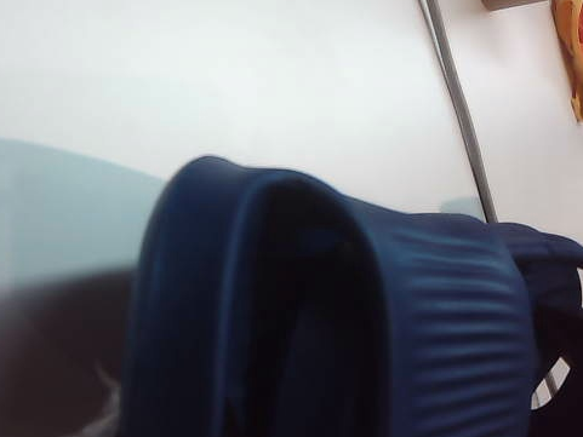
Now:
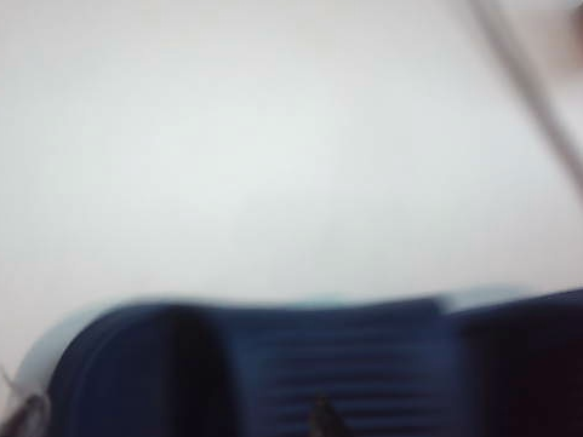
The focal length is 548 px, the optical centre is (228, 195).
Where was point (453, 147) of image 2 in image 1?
[335, 46]
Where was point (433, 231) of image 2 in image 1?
[307, 139]
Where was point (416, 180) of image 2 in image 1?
[298, 79]
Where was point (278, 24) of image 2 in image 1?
out of view
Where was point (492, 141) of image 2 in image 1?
[368, 47]
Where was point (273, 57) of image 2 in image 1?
out of view
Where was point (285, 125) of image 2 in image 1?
out of view
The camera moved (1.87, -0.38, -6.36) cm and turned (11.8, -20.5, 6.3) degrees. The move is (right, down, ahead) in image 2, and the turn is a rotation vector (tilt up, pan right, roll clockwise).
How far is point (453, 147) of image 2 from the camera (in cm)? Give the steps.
Match in image 1: (335, 46)
Lens distortion: small
Corrected for the turn = (335, 46) rotated by (-11.8, 20.5, -6.3) degrees = (542, 127)
Disparity in x = 542 − 453 = 89 px
Pixels from centre = 542 − 228 = 314 px
Depth = (focal length × move right − pixels from centre × move ahead) ÷ disparity = (548 × 1.87 − 314 × (-6.36)) ÷ 89 = (1024.76 − (-1997.04)) ÷ 89 = 3021.8 ÷ 89 = 34.0 cm
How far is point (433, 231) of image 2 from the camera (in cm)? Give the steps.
Match in image 1: (307, 139)
Lens distortion: small
Corrected for the turn = (307, 139) rotated by (-11.8, 20.5, -6.3) degrees = (527, 232)
Disparity in x = 527 − 433 = 94 px
Pixels from centre = 527 − 228 = 299 px
Depth = (focal length × move right − pixels from centre × move ahead) ÷ disparity = (548 × 1.87 − 299 × (-6.36)) ÷ 94 = (1024.76 − (-1901.64)) ÷ 94 = 2926.4 ÷ 94 = 31.1 cm
